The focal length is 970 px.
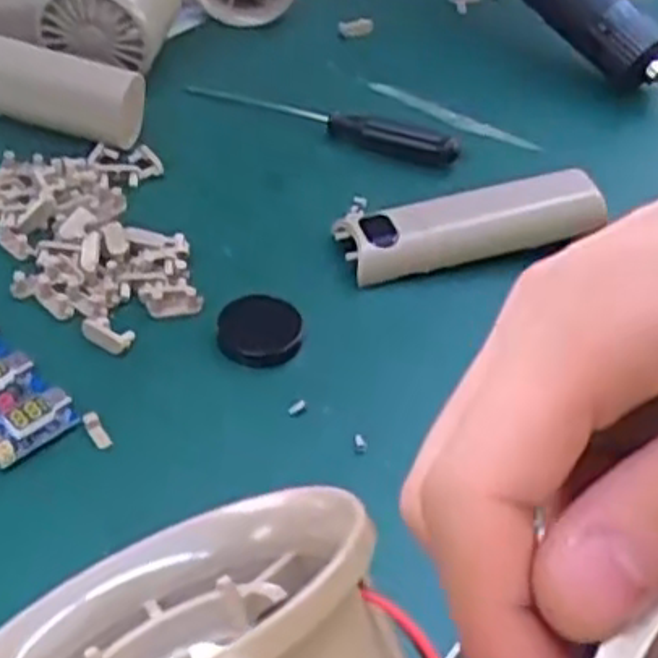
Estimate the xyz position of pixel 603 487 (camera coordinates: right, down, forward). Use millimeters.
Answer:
(44, 25, 156)

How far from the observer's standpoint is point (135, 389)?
32.2 centimetres

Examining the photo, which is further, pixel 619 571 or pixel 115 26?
pixel 115 26

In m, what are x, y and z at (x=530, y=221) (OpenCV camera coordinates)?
(0.079, -0.042, 0.381)

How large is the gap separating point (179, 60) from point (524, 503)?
378 mm

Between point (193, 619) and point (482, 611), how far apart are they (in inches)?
1.75

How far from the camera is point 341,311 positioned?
35.5 centimetres

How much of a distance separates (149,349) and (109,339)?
14 millimetres

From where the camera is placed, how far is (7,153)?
1.293 feet

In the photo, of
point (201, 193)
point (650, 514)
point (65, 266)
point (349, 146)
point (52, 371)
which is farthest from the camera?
point (349, 146)

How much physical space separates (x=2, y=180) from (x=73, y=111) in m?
0.047

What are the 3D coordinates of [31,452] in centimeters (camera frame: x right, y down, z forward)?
(-9.1, 3.8, 29.9)

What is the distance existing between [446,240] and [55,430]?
16.2 centimetres

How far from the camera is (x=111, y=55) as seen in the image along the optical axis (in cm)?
44.1

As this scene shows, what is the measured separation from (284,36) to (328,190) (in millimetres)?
136

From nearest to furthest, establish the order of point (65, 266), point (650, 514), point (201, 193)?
point (650, 514), point (65, 266), point (201, 193)

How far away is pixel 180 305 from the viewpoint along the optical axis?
34.7cm

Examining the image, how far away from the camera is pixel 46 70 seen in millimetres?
411

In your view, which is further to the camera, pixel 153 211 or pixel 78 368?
pixel 153 211

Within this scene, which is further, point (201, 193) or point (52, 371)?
point (201, 193)

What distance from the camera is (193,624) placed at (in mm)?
137

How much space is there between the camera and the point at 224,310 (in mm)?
348

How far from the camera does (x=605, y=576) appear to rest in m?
0.150
